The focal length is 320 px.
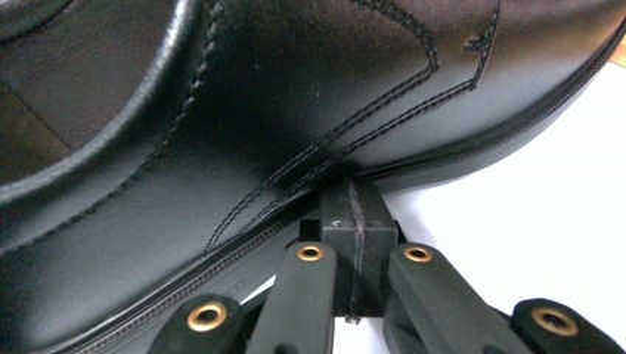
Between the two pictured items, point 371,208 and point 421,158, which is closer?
point 371,208

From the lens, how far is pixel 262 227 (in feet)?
0.315

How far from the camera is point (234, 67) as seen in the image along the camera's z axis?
0.240 ft

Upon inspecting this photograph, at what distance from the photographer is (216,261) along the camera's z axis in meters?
0.093

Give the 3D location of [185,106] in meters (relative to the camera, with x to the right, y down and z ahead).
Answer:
(-0.029, -0.016, 0.074)

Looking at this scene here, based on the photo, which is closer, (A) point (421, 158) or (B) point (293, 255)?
(B) point (293, 255)

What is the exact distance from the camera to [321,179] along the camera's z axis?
0.092 metres

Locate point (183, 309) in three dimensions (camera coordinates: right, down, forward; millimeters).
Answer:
(-23, 24, 57)

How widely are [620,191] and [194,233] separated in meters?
0.156

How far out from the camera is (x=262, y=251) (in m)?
0.101

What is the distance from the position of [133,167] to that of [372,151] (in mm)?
61

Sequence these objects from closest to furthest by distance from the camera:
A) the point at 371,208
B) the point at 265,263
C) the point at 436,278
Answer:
the point at 436,278 → the point at 371,208 → the point at 265,263

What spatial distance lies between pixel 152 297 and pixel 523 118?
147mm

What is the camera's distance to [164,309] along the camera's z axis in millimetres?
92

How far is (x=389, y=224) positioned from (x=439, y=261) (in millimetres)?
14

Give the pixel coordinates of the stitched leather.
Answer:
(296, 95)

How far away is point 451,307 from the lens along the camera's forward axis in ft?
0.180

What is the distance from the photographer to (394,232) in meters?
0.075
